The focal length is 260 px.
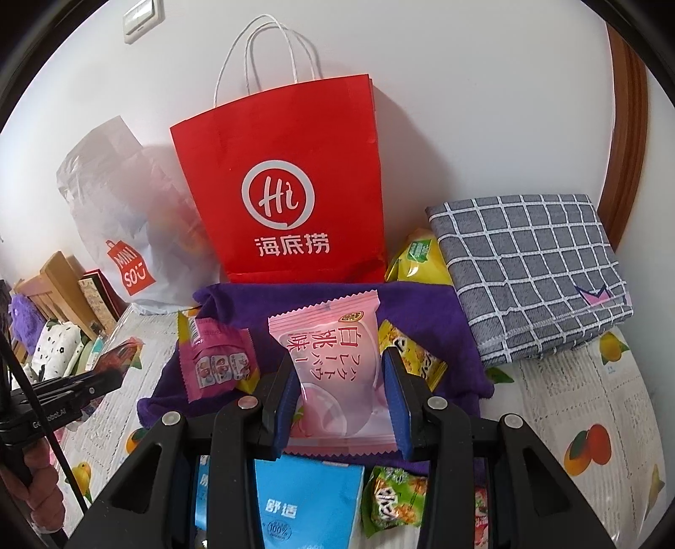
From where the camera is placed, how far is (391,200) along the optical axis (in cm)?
36.5

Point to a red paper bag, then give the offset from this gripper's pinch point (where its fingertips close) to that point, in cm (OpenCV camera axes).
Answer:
(287, 178), offset (-5.8, -14.8, 11.7)

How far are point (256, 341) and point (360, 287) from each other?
0.479 feet

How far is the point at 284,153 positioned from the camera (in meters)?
0.230

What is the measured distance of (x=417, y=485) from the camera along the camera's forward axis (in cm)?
13.6

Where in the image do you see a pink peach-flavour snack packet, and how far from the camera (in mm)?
(333, 362), 105 mm

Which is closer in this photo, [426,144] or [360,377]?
[360,377]

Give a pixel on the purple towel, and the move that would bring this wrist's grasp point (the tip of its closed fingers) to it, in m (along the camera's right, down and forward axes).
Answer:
[422, 304], offset (0.091, -0.016, 0.165)

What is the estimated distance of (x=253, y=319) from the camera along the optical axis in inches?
13.19

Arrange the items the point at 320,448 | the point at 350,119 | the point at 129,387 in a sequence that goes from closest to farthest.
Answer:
the point at 320,448 < the point at 350,119 < the point at 129,387

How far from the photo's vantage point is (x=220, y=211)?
278mm

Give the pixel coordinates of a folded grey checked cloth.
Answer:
[527,270]

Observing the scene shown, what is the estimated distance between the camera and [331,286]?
1.051 ft

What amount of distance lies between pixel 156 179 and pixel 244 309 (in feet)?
0.752

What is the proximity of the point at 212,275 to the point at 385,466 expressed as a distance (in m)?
0.341

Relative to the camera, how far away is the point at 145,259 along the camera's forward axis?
0.289m

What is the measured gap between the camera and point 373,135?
0.217 m

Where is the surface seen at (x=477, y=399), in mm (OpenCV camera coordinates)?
(115, 96, 187)

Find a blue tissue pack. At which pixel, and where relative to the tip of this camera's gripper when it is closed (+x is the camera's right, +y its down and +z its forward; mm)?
[307,502], offset (-24, 102, -5)

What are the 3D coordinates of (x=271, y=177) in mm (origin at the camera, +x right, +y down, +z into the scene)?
(-74, -114, 246)

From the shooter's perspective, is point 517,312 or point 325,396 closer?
point 325,396

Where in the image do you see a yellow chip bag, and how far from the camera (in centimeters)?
[416,257], 32.1 centimeters

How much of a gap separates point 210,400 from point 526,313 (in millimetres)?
369
